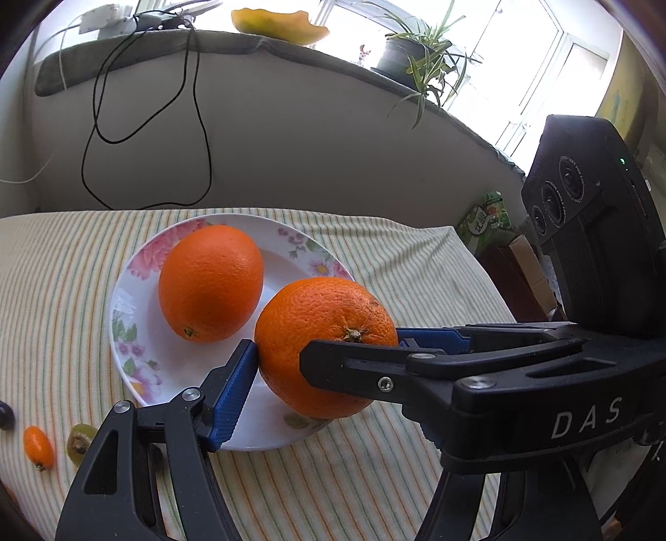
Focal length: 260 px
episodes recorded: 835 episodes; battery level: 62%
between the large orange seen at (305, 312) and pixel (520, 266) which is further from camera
pixel (520, 266)
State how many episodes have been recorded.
835 episodes
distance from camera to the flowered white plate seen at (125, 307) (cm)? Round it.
12 cm
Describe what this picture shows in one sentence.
A black gripper with blue pads holds an orange over a floral white plate with another orange on it, on a striped tablecloth near a window with a potted plant.
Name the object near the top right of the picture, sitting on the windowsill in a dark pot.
A green potted plant
